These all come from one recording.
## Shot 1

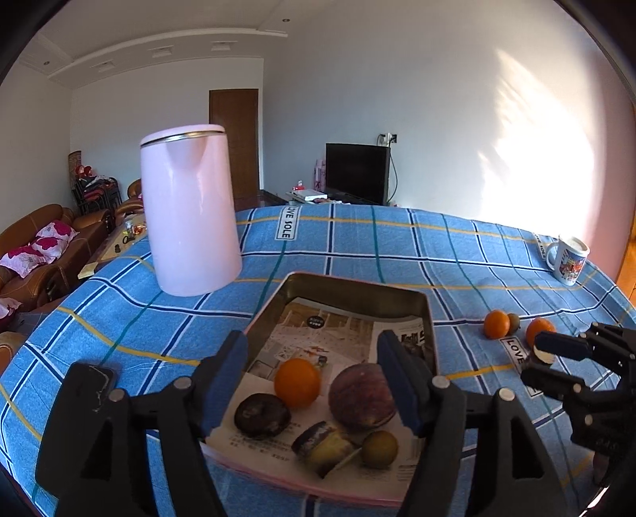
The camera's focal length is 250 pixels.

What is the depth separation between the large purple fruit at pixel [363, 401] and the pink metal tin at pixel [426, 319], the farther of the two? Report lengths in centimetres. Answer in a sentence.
It's 7.6cm farther away.
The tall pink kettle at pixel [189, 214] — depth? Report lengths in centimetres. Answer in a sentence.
Its depth is about 25.8cm.
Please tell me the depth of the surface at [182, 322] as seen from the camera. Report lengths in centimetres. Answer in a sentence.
The camera is 24.6cm from the surface at [182, 322].
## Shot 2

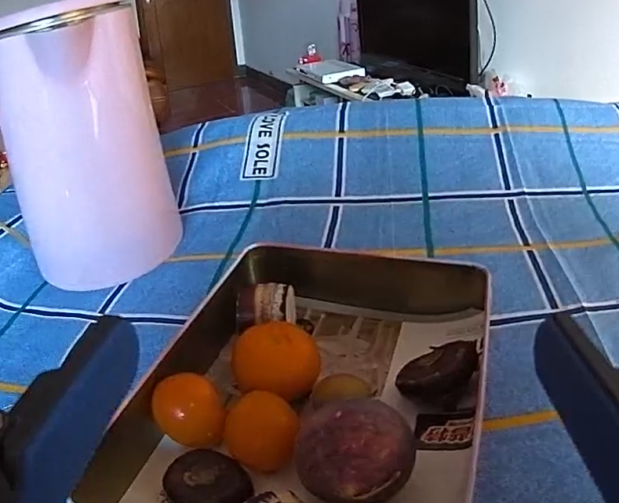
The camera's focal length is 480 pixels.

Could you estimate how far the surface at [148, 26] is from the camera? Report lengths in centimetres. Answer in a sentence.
Its depth is about 376.0cm.
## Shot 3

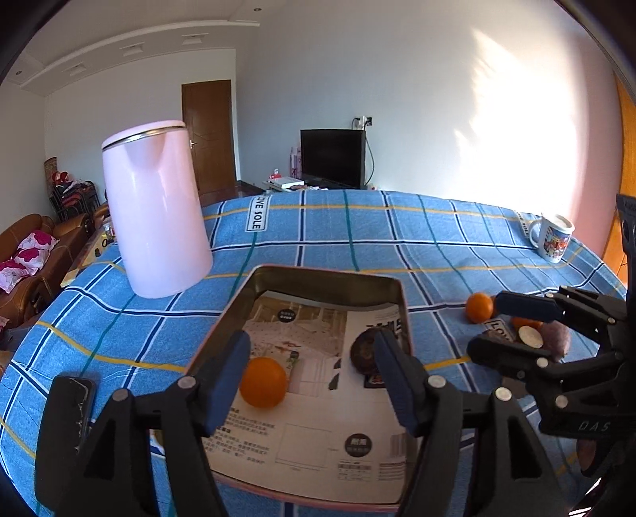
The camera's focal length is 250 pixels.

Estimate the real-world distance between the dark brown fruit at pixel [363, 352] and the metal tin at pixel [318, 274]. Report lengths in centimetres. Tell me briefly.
roughly 9.3cm
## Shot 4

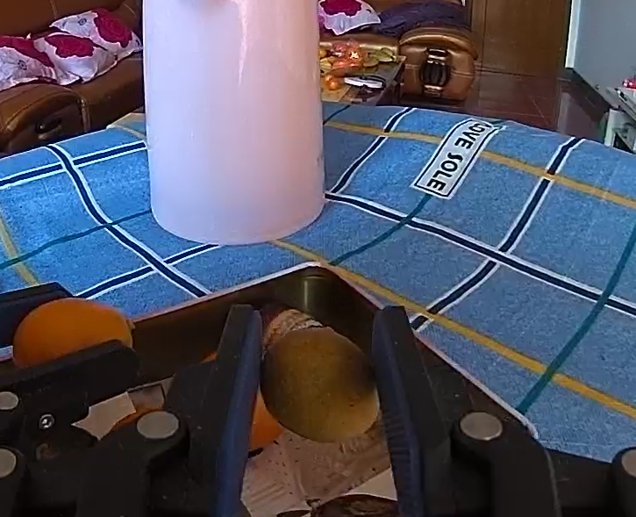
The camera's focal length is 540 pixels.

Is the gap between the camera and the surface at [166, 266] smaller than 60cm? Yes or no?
Yes
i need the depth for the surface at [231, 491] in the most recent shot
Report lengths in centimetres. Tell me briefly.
About 7.7cm.
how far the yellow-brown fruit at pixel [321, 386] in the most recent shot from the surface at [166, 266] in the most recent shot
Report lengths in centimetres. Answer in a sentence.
I'd say 25.8cm.
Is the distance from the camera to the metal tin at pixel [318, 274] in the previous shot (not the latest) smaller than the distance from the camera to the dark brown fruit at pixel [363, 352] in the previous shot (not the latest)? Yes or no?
No
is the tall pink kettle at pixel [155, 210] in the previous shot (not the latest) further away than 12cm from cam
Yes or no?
Yes
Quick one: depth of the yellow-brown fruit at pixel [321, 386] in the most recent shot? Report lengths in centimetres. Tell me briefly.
Estimated at 11.2cm.
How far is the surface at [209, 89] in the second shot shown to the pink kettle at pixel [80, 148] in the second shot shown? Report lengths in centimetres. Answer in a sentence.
It comes to 403.2cm.
